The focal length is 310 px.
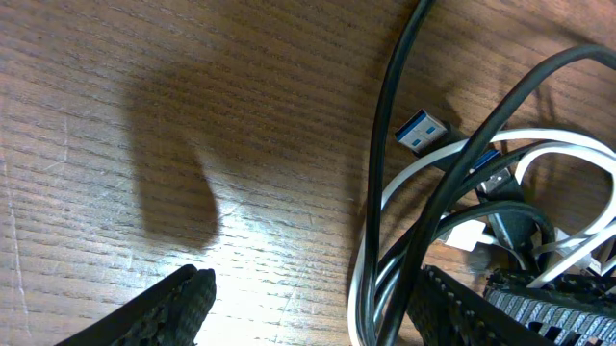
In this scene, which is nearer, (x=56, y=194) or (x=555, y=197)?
(x=56, y=194)

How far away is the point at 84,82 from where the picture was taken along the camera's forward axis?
84mm

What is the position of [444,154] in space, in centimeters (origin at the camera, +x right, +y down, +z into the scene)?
(4.8, -0.7, 11.2)

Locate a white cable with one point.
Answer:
(428, 158)

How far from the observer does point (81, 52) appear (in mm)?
82

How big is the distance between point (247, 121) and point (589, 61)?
5.28 inches

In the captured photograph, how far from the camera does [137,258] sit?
10.2cm

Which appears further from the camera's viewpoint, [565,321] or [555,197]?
[555,197]

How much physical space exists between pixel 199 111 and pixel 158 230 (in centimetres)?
4.1

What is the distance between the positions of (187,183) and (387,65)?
0.247 ft

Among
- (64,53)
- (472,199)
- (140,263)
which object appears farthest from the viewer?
(472,199)

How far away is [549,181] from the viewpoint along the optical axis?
135 mm

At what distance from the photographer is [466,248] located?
128 mm

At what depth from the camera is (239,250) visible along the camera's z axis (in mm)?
110

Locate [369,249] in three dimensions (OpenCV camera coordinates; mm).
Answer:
(21, 28, 114)

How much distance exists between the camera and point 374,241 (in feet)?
0.371

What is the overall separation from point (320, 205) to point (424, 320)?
0.160 feet

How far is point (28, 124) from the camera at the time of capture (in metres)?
0.084

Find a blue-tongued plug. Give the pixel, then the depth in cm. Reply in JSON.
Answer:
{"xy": [422, 132], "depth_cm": 11.0}
